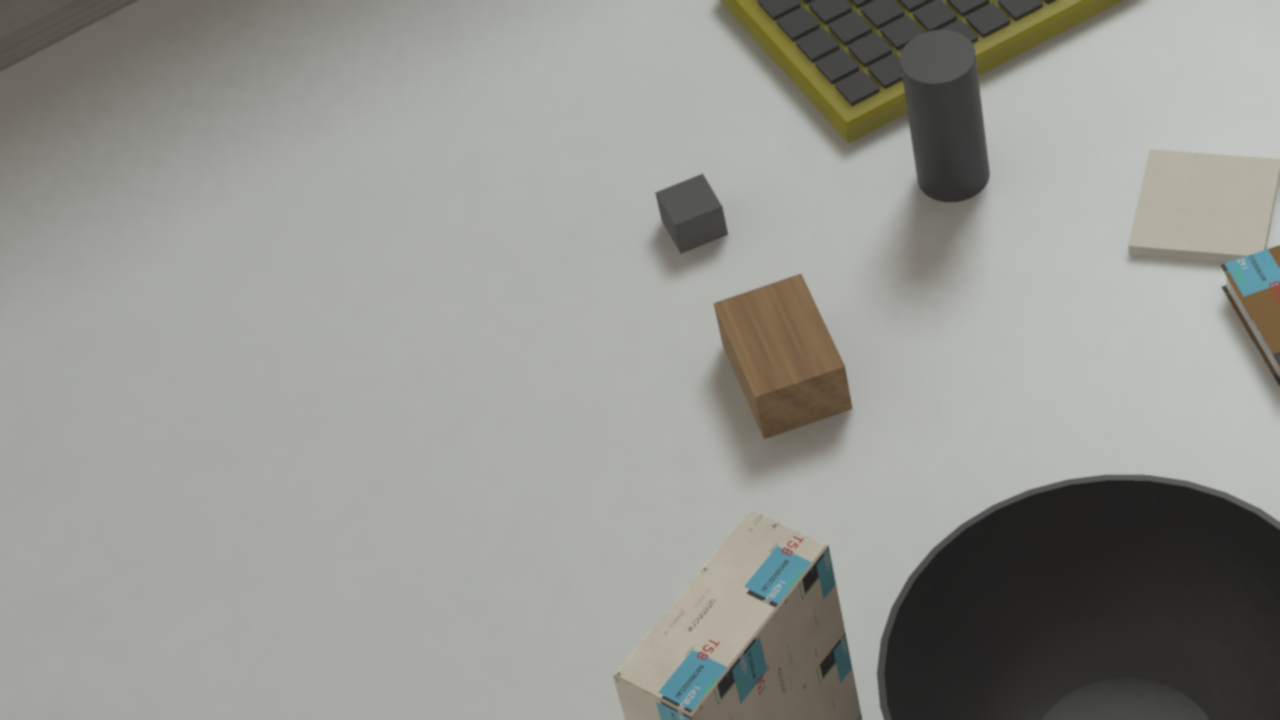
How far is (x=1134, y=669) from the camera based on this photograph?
145.0cm

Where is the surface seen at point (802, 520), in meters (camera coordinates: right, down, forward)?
(0.073, 0.072, 1.536)

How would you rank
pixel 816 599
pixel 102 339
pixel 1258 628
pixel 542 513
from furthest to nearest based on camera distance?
pixel 102 339 → pixel 542 513 → pixel 1258 628 → pixel 816 599

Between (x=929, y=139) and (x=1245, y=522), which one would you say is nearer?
(x=1245, y=522)

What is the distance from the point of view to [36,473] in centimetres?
162.8

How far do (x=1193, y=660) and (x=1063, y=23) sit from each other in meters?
0.392

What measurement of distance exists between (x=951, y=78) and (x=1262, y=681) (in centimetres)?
33.0

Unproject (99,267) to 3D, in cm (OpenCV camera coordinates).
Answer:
(-26.9, -4.6, 171.0)

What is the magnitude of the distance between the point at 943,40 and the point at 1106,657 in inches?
12.51

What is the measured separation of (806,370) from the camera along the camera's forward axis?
155.3 cm

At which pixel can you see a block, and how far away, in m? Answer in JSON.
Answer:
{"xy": [783, 356], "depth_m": 1.560}

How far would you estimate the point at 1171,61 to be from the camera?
1684 mm

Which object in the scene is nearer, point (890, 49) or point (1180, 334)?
point (1180, 334)

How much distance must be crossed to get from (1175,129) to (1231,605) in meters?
0.306

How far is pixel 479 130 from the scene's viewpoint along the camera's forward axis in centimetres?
173.0

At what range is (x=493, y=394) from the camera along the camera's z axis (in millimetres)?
1614

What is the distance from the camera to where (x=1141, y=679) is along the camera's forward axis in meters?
1.447

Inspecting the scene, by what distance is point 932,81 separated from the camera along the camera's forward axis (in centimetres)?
158.8
